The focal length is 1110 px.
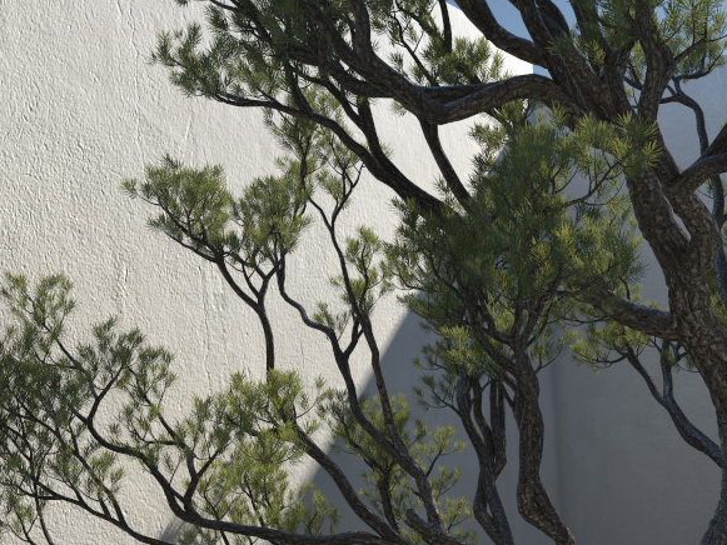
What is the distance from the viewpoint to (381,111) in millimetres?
4714

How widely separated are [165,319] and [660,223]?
1.62 metres

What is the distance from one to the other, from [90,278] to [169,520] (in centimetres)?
78

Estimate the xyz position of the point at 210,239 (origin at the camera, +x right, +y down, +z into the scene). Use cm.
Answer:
(-37, -8, 277)

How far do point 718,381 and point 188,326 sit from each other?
171 centimetres

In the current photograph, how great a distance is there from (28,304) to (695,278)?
5.26 ft

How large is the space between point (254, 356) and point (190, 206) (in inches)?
54.5

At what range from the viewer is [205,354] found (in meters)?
3.62

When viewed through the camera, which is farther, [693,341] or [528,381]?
[693,341]

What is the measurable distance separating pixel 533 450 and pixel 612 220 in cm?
117

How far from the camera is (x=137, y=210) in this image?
344cm

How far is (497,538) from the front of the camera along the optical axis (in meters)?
3.01

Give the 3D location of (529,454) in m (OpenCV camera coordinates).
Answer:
(0.36, 0.39, 2.35)

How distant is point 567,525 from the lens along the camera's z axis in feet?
19.1

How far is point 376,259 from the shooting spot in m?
4.55

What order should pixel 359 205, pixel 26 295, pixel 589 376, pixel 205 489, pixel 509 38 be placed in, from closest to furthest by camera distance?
pixel 509 38, pixel 26 295, pixel 205 489, pixel 359 205, pixel 589 376

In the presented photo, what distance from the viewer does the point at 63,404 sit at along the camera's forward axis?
7.90ft

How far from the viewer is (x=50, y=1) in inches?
128

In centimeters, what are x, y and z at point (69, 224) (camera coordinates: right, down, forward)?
(-83, -13, 321)

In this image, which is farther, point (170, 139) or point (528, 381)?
point (170, 139)

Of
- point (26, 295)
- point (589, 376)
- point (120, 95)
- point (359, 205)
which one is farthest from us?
point (589, 376)

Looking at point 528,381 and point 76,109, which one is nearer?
point 528,381

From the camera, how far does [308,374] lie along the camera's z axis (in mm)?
4072
